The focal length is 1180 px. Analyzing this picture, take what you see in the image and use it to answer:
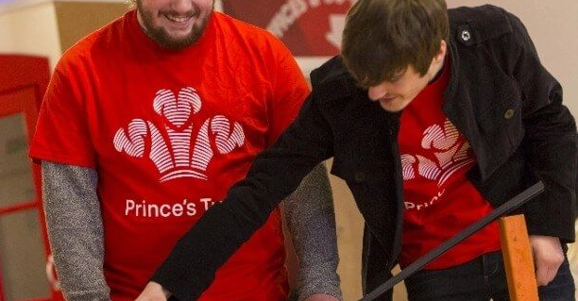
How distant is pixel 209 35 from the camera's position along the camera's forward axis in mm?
2482

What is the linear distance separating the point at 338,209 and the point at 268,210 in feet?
8.02

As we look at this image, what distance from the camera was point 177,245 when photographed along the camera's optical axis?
222cm

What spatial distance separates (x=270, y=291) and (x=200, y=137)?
14.0 inches

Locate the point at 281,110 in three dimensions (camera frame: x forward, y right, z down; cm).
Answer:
(252, -2, -8)

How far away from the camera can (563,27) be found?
7579mm

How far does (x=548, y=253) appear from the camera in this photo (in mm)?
2297

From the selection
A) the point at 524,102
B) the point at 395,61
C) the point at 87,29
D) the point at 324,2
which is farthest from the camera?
the point at 324,2

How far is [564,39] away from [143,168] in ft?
18.5

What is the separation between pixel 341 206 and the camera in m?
4.72

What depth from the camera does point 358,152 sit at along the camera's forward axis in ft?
7.32

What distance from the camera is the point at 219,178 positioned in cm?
242

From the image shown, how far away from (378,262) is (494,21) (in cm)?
54

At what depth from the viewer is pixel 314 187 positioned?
2552mm

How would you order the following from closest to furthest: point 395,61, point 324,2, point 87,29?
1. point 395,61
2. point 87,29
3. point 324,2

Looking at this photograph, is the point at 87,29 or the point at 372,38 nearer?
the point at 372,38

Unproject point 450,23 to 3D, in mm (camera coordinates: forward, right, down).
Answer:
(2202, 301, -238)

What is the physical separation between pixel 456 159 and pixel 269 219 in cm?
45

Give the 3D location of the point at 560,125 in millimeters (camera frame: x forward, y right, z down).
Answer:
(2346, 538, -51)

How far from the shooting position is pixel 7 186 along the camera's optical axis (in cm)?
518

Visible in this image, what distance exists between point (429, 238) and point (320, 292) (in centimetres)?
27

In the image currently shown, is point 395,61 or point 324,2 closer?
point 395,61

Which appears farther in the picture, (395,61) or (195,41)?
(195,41)
